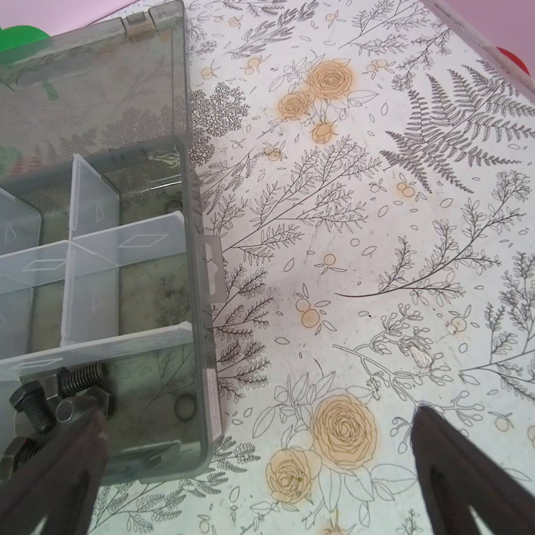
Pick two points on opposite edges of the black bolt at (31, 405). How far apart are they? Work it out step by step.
Physical size ~ 3.4 cm
Edge pixels: (21, 385), (45, 433)
Size in pixels = sqrt((45 - 21)**2 + (433 - 385)**2) = 54 px
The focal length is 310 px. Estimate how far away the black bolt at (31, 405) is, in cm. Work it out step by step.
Distance from the camera = focal length * physical size / size in pixels = 310 * 3.4 / 54 = 19.5 cm
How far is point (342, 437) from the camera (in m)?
0.191
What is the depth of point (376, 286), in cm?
21.8
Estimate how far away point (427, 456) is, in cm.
8.8
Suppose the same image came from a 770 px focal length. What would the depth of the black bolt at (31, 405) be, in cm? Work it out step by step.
Distance from the camera = focal length * physical size / size in pixels = 770 * 3.4 / 54 = 48.5 cm
